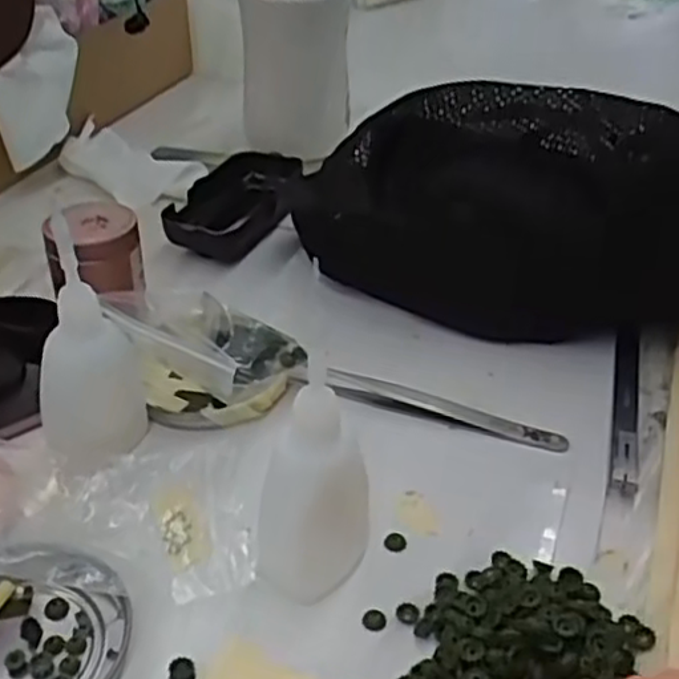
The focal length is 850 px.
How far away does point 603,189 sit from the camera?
40.3cm

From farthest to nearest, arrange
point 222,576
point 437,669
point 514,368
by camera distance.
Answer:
1. point 514,368
2. point 222,576
3. point 437,669

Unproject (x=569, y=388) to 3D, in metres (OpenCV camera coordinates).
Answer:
(0.108, 0.023, 0.409)

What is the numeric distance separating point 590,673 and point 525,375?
6.87 inches

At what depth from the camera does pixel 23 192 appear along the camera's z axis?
57.7 cm

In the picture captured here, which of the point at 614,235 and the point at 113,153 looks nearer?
the point at 614,235

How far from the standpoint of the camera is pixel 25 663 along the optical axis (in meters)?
0.28

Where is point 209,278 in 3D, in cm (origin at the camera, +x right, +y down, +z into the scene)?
(-7.7, -3.6, 50.4)

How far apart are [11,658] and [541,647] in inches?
6.95

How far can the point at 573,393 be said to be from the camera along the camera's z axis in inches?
15.93

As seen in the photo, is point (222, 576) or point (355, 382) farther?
point (355, 382)

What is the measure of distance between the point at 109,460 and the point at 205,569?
7.2 centimetres

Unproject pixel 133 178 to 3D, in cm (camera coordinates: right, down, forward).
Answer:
(-14.1, -11.0, 58.1)

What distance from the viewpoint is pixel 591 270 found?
16.04 inches

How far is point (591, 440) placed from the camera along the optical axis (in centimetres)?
37.8

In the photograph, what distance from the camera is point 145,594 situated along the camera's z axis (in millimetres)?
303

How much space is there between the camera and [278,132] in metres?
0.64

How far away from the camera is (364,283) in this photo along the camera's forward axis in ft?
1.52

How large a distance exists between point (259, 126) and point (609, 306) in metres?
0.33

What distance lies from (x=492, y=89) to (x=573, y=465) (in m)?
0.22

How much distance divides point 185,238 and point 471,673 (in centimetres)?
30.5

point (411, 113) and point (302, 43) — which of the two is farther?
point (302, 43)

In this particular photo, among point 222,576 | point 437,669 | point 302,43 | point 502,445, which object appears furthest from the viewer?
point 302,43
